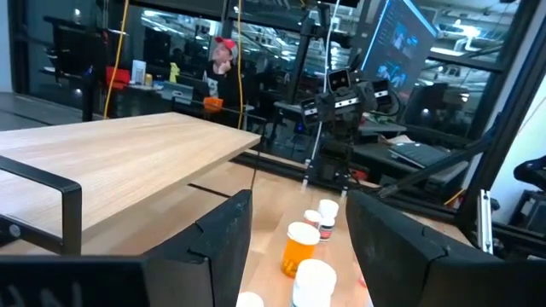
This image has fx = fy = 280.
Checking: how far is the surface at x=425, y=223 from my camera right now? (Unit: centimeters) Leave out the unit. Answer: 70
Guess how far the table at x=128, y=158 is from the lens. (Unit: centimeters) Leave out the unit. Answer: 29
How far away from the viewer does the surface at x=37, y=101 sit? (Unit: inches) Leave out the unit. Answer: 131
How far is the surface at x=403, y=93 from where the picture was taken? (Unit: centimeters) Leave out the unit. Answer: 129
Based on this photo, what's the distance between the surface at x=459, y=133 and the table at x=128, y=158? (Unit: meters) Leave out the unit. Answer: 3.49
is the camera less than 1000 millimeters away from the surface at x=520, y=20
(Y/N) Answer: N
